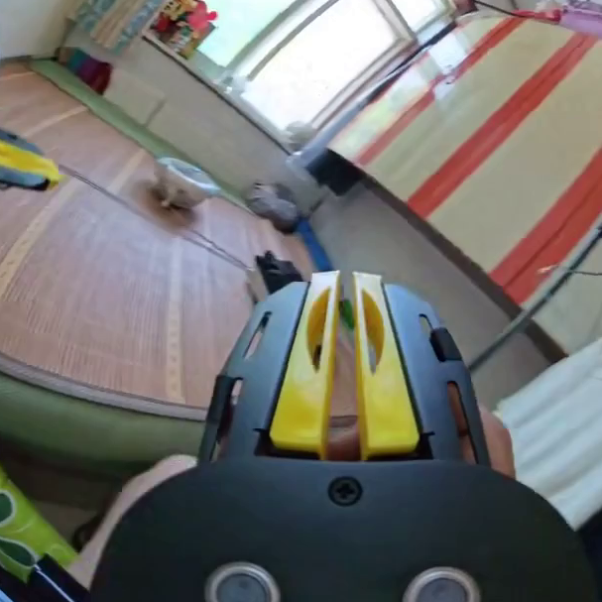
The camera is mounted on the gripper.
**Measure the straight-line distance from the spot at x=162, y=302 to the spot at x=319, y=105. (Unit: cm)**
Approximately 227.4 centimeters.

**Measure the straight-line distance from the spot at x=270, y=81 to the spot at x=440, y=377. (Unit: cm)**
Approximately 252.0 centimeters.

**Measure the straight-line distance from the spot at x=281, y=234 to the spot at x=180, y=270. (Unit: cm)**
Approximately 115.5 centimeters.

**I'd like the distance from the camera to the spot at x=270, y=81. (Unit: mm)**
Approximately 1828 millimeters.

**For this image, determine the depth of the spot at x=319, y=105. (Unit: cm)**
Approximately 208.5 centimeters.

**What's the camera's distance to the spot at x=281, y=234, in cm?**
Approximately 190.2 centimeters.

